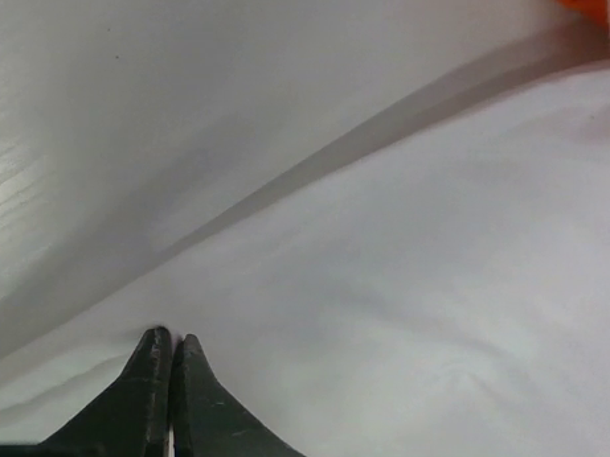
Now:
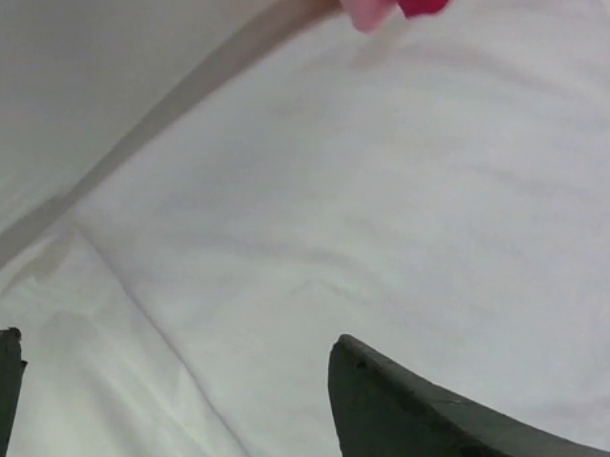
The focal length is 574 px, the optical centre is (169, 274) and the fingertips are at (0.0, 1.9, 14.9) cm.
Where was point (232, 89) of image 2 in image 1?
[437, 133]
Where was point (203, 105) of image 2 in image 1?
[399, 145]
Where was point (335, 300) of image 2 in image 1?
[478, 395]
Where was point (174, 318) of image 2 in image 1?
[291, 379]
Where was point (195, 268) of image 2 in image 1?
[331, 326]
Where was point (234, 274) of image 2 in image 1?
[373, 342]
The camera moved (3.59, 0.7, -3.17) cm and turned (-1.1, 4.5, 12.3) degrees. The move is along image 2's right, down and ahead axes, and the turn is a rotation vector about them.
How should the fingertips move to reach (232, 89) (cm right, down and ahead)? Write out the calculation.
Match in image 1: (437, 133)
Lens distortion: small
With the camera's turn undone = (437, 133) rotated by (1.1, -4.5, -12.3) degrees = (350, 78)
Parallax in x = 350 − 232 = 118 px
Pixels from centre = 350 − 169 = 181 px
Depth = (focal length × move right − pixels from centre × move ahead) / parallax = (574 × 3.59 − 181 × (-3.17)) / 118 = (2060.66 − (-573.77)) / 118 = 2634.43 / 118 = 22.3 cm
Right of the camera = (x − centre x) × depth / focal length = (232 − 169) × 22.3 / 574 = 2.4 cm
Down from the camera = (y − centre y) × depth / focal length = (89 − 274) × 22.3 / 574 = -7.2 cm
Offset = (right, down, depth) − fingertips = (2.4, -7.2, 22.3) − (0.0, 1.9, 14.9) = (2.4, -9.1, 7.4) cm
Between the fingers? no
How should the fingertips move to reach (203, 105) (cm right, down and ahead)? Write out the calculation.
Match in image 1: (399, 145)
Lens distortion: small
With the camera's turn undone = (399, 145) rotated by (1.1, -4.5, -12.3) degrees = (317, 96)
Parallax in x = 317 − 203 = 114 px
Pixels from centre = 317 − 169 = 148 px
Depth = (focal length × move right − pixels from centre × move ahead) / parallax = (574 × 3.59 − 148 × (-3.17)) / 114 = (2060.66 − (-469.16)) / 114 = 2529.82 / 114 = 22.2 cm
Right of the camera = (x − centre x) × depth / focal length = (203 − 169) × 22.2 / 574 = 1.3 cm
Down from the camera = (y − centre y) × depth / focal length = (105 − 274) × 22.2 / 574 = -6.5 cm
Offset = (right, down, depth) − fingertips = (1.3, -6.5, 22.2) − (0.0, 1.9, 14.9) = (1.3, -8.4, 7.3) cm
Between the fingers? no
